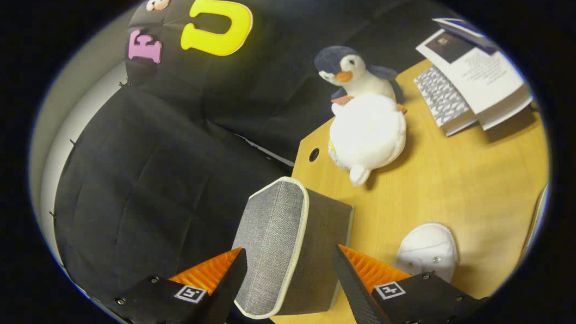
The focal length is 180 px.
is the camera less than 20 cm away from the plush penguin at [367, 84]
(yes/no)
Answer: no
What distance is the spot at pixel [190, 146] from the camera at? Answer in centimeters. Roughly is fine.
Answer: 97
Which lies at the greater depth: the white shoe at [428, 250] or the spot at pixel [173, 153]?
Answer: spot at pixel [173, 153]
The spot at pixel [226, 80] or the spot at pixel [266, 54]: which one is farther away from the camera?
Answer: spot at pixel [226, 80]
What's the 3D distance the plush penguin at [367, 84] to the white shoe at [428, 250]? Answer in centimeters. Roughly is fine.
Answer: 37
